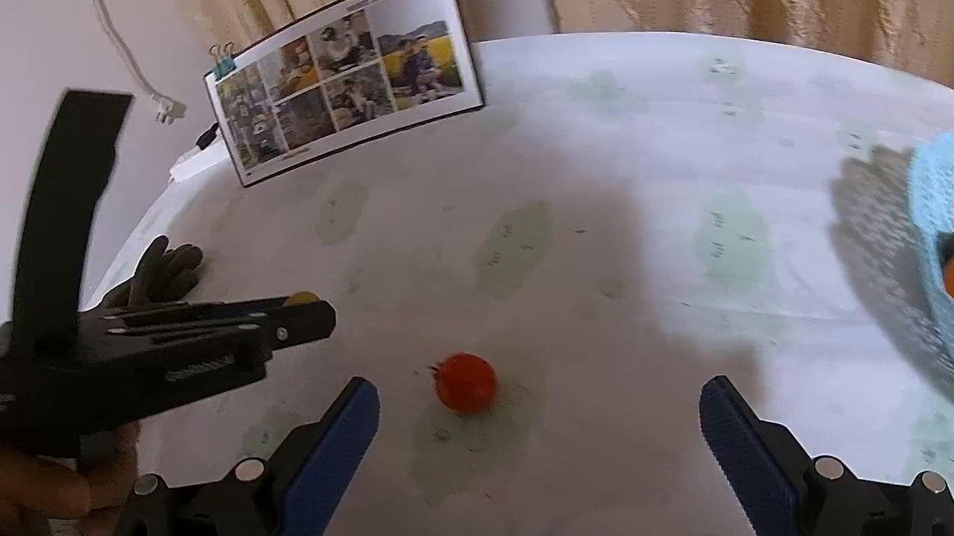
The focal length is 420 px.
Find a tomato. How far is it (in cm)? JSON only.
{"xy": [467, 383], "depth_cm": 16.8}
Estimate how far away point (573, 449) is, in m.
0.160
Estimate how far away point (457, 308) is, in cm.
21.9
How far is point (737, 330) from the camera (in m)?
0.176
